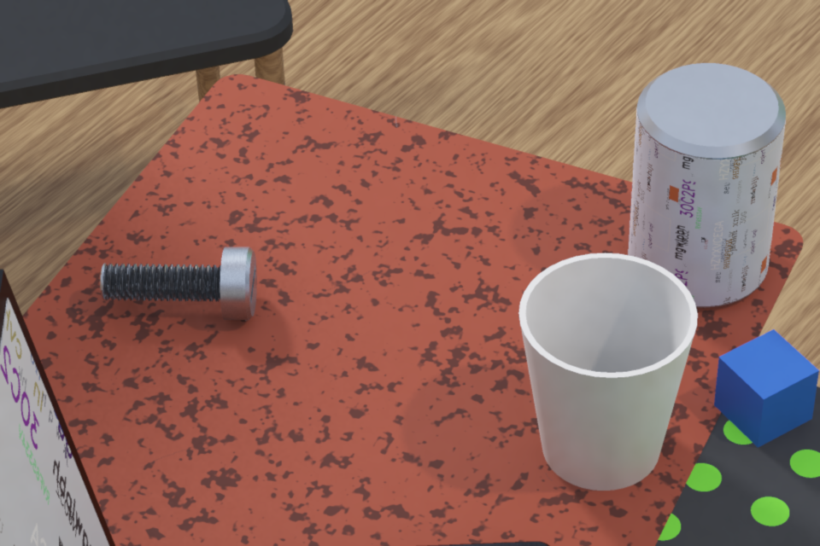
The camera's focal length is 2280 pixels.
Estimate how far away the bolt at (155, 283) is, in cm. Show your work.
Real size ≈ 8.1 cm
Edges: (100, 283), (256, 283)
Apparent size = 256 − 100 = 156 px
Depth = focal length × real size ÷ apparent size = 2280 × 8.1 ÷ 156 = 118.4 cm
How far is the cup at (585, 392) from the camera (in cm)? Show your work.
Real size ≈ 11.2 cm
Edges: (561, 477), (625, 255)
Apparent size = √((625 − 561)² + (477 − 255)²) = 231 px
Depth = focal length × real size ÷ apparent size = 2280 × 11.2 ÷ 231 = 110.5 cm
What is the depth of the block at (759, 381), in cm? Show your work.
Real size ≈ 5.3 cm
Edges: (729, 351), (803, 423)
Apparent size = √((803 − 729)² + (423 − 351)²) = 103 px
Depth = focal length × real size ÷ apparent size = 2280 × 5.3 ÷ 103 = 117.3 cm
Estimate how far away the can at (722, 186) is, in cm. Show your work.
Real size ≈ 7.3 cm
Edges: (633, 176), (776, 193)
Apparent size = √((776 − 633)² + (193 − 176)²) = 144 px
Depth = focal length × real size ÷ apparent size = 2280 × 7.3 ÷ 144 = 115.6 cm
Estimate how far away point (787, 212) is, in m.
2.63
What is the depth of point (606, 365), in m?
1.12
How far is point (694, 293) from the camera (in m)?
1.17
